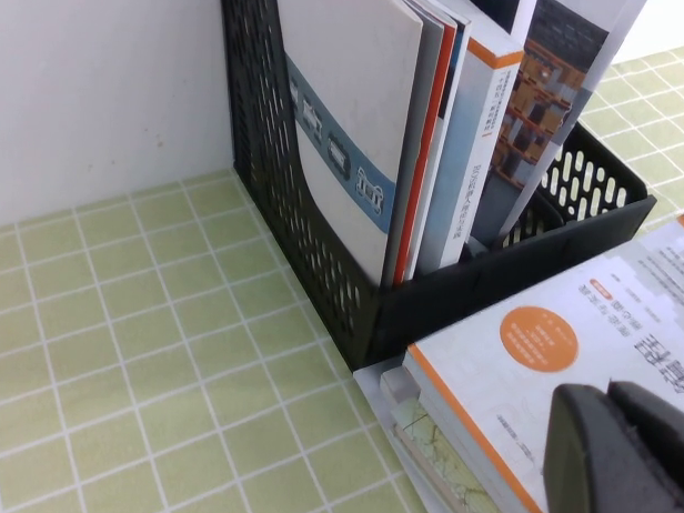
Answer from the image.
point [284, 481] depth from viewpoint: 0.47 m
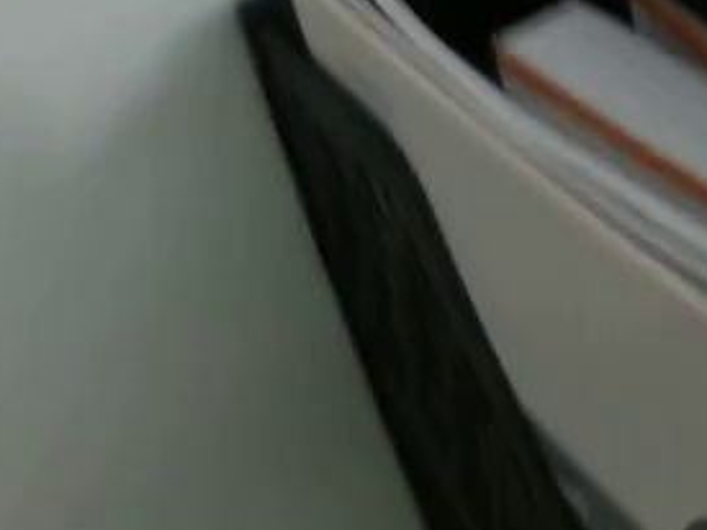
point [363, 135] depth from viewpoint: 0.41 m
